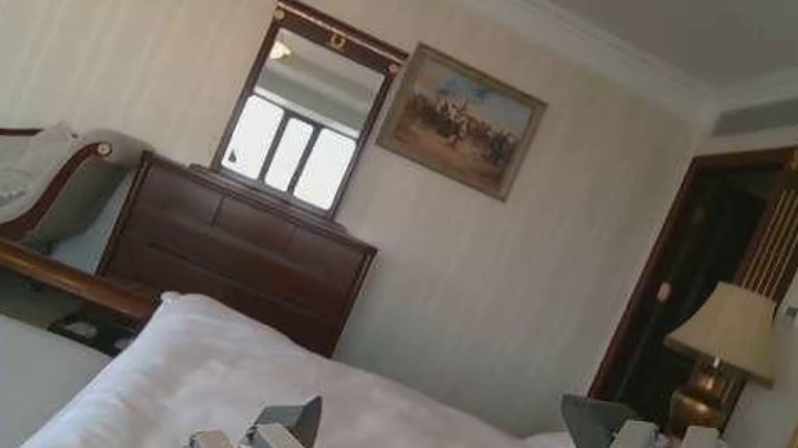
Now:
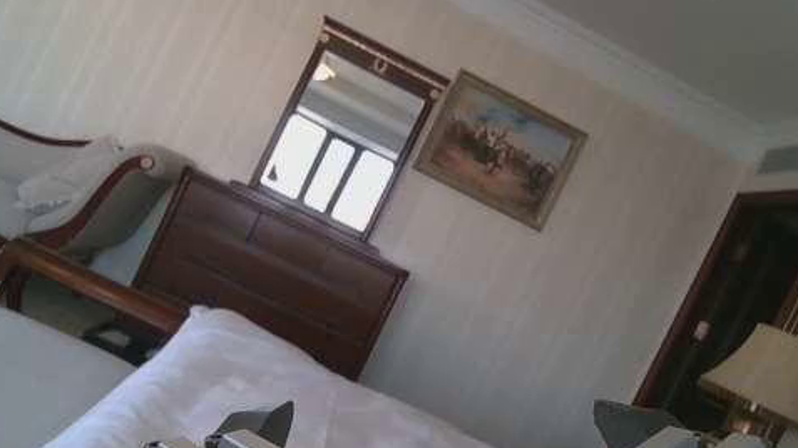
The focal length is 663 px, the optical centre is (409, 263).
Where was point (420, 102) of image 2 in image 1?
[380, 77]
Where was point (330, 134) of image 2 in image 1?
[288, 114]
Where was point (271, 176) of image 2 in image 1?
[231, 158]
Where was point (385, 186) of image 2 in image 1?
[348, 163]
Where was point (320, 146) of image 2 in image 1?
[278, 126]
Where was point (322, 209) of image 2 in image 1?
[283, 189]
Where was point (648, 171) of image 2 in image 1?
[607, 138]
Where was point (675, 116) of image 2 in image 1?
[631, 82]
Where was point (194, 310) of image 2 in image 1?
[166, 296]
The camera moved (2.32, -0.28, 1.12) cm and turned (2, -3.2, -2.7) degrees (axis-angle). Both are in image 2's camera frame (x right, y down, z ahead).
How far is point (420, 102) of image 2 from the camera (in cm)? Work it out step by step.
Same point in image 1: (380, 77)
Lens distortion: small
Without the rotation = (380, 77) rotated by (-2, 3.2, 2.7) degrees = (425, 102)
Shift in x = 425 - 420 = 5 px, too small to triangulate
Estimated depth ~ 358.3 cm
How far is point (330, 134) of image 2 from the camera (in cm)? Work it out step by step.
Same point in image 1: (288, 114)
Lens distortion: small
Without the rotation = (288, 114) rotated by (-2, 3.2, 2.7) degrees = (333, 135)
Shift in x = 333 - 330 = 3 px, too small to triangulate
Estimated depth ~ 355.1 cm
